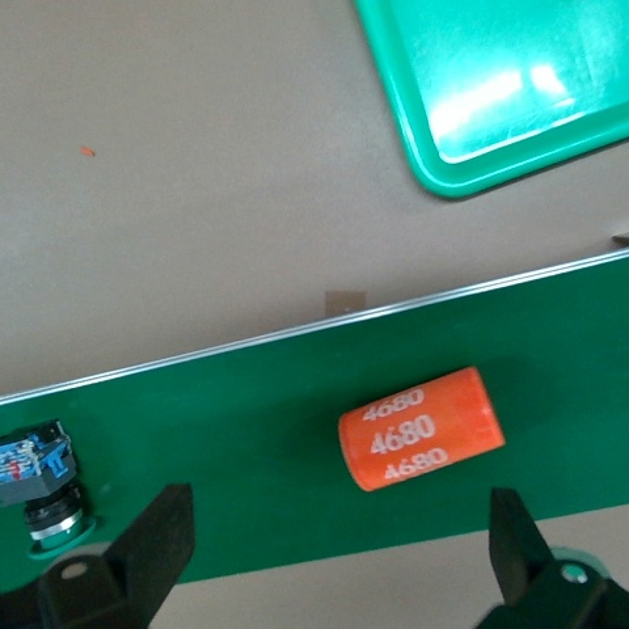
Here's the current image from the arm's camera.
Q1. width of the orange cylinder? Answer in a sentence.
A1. The breadth of the orange cylinder is about 3.4 cm.

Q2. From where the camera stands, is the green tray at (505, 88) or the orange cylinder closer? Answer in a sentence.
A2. Of the green tray at (505, 88) and the orange cylinder, the camera is closer to the orange cylinder.

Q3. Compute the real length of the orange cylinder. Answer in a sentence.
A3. At full length, the orange cylinder measures close to 6.3 cm.

